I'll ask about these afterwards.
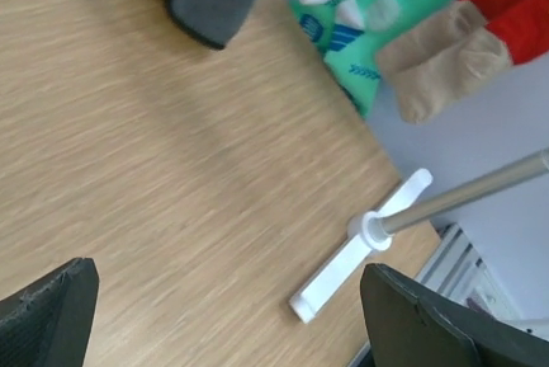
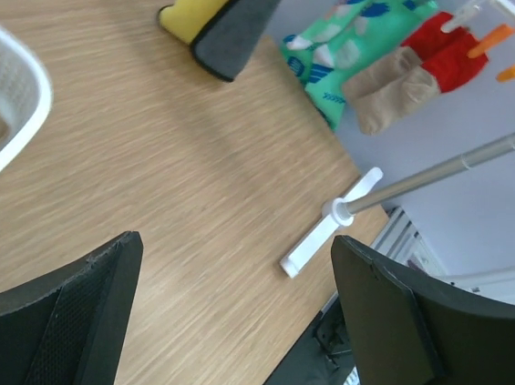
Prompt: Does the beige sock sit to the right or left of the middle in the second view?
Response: right

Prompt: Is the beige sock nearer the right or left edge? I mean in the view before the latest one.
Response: right

